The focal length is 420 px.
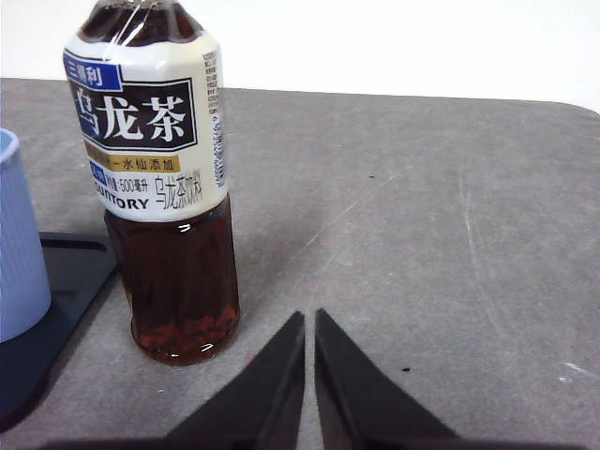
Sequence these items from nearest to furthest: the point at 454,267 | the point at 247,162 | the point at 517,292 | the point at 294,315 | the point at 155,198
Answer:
the point at 294,315 < the point at 155,198 < the point at 517,292 < the point at 454,267 < the point at 247,162

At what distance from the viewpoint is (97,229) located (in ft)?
1.150

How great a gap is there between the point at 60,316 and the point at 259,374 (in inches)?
9.12

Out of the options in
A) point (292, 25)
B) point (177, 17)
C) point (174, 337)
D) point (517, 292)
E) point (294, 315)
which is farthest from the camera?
point (292, 25)

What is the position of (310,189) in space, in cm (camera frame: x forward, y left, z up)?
(42.5, -0.3, 3.4)

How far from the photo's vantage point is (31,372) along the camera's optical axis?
0.228 m

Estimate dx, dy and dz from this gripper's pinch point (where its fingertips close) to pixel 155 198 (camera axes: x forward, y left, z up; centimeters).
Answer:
(6.1, 6.7, 4.1)

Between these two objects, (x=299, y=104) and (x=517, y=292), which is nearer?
(x=517, y=292)

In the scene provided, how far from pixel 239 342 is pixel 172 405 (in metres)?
0.053

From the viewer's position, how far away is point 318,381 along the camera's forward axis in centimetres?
11.2

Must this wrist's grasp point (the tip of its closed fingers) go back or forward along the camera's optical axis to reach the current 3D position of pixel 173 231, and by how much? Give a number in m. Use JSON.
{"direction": "forward", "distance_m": 0.074}

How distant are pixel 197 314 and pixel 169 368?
0.041 m

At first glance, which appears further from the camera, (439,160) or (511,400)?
(439,160)

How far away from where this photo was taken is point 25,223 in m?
0.235

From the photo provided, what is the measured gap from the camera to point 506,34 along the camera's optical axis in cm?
62.9

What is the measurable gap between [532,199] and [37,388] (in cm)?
43.3

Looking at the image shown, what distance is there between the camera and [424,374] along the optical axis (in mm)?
248

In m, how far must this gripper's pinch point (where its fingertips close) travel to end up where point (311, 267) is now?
0.201

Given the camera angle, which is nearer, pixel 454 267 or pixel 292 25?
pixel 454 267

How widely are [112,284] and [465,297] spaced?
9.83 inches

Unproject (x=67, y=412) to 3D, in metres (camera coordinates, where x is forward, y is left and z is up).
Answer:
(0.219, 0.124, -0.098)

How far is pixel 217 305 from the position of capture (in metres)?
0.238

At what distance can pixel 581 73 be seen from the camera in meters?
0.655

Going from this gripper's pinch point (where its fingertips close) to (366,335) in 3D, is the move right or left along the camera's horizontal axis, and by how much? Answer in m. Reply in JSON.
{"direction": "right", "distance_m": 0.037}

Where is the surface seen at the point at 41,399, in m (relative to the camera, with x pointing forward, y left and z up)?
(0.224, 0.141, -0.093)

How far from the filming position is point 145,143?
171 millimetres

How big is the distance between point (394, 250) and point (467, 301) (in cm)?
7.0
